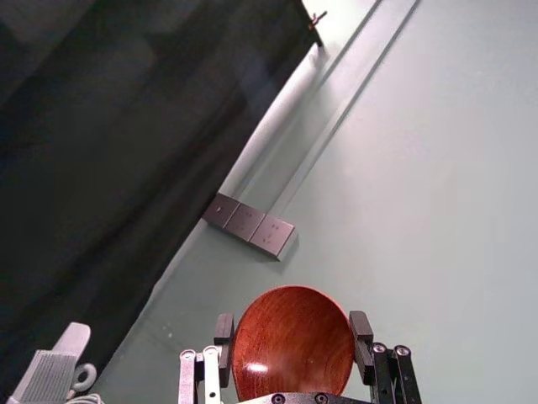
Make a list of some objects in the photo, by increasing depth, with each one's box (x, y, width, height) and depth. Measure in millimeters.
gray plastic device: [6, 322, 91, 82], 229 mm
white ring: [71, 364, 26, 28], 261 mm
black curtain: [0, 0, 319, 401], 735 mm
power outlet box: [249, 215, 48, 46], 791 mm
power outlet box: [224, 203, 42, 39], 839 mm

